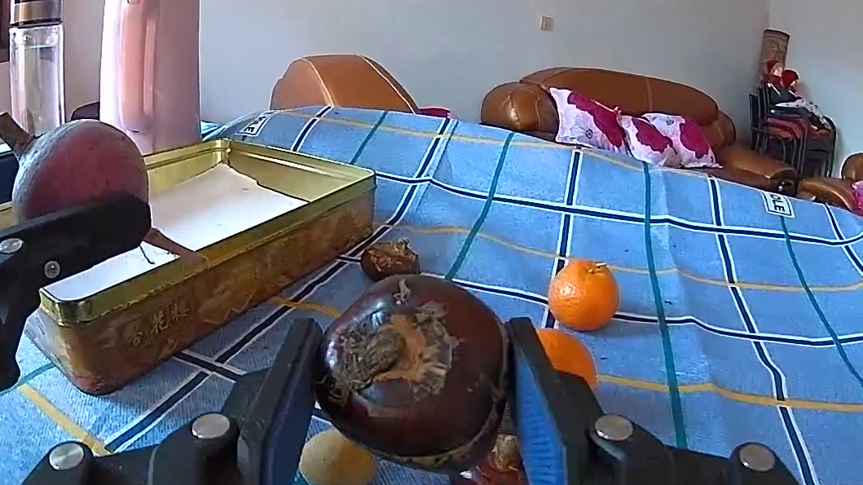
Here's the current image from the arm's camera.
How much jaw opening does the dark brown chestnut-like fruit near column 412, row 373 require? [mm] 40 mm
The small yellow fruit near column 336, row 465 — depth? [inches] 6.4 in
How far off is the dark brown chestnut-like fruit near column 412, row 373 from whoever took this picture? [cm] 9.6 cm
